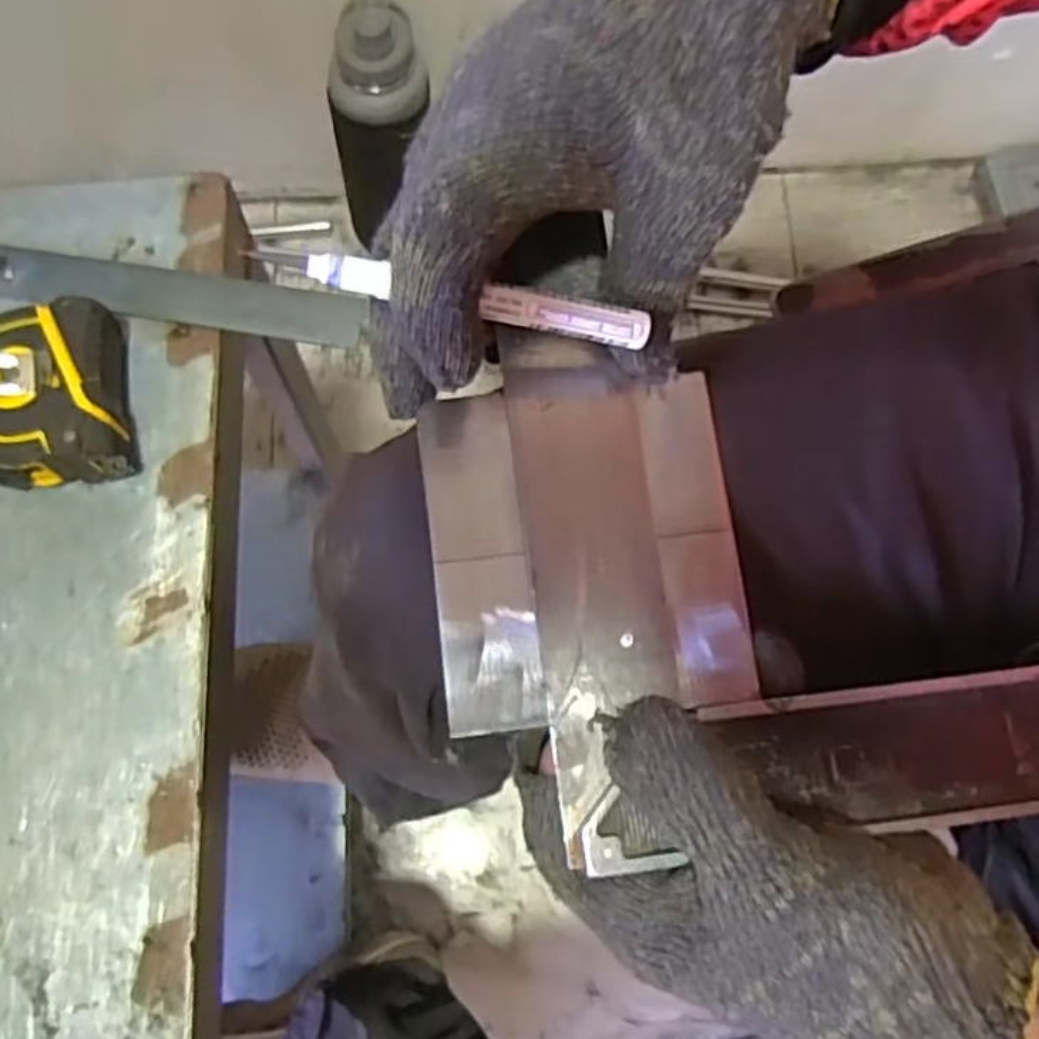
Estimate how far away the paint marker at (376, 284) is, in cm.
25.3
